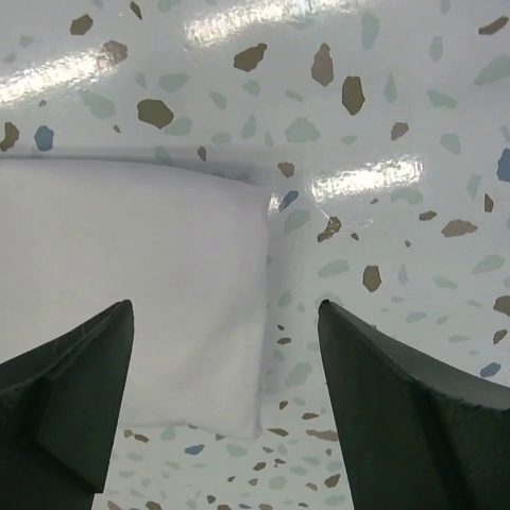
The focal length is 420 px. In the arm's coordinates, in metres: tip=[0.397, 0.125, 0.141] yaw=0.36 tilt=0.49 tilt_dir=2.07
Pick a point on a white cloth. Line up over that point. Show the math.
White cloth: pixel (27, 244)
Where the gripper would land: (239, 224)
Gap right in the picture ≈ -0.146 m
Gap up in the picture ≈ -0.023 m
Picture right, in the arm's axes = (cos(yaw), sin(yaw)) = (cos(0.36), sin(0.36)) = (0.936, 0.352)
Picture up, in the arm's axes = (-sin(yaw), cos(yaw)) = (-0.352, 0.936)
Move = gap right × picture right + gap up × picture up = -0.146 × (0.936, 0.352) + (-0.023) × (-0.352, 0.936) = (-0.129, -0.073) m
Target = tip + move = (0.397, 0.125) + (-0.129, -0.073) = (0.268, 0.052) m
Distance to move = √((-0.129)² + (-0.073)²) = 0.148 m
Already lined up (within 0.02 m)? 0.148 ≥ 0.02, so no
